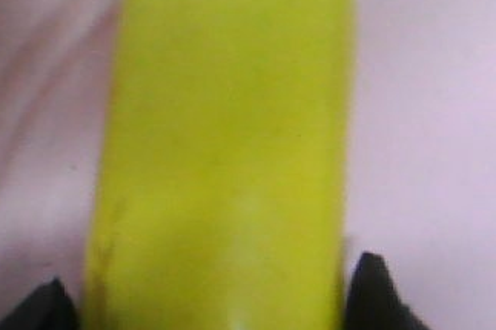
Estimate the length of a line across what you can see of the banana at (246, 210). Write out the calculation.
True span ≈ 3.8 cm
Endpoints: (95, 209), (342, 211)
Apparent span = √((342 − 95)² + (211 − 209)²) = 247 px
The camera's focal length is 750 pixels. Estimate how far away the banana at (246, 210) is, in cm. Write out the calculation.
Distance = focal length × true span / apparent span = 750 × 3.8 / 247 = 11.5 cm
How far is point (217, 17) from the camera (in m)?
0.116
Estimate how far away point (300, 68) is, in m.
0.118
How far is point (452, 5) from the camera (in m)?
0.152
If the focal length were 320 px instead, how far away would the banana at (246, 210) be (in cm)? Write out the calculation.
Distance = focal length × true span / apparent span = 320 × 3.8 / 247 = 4.9 cm
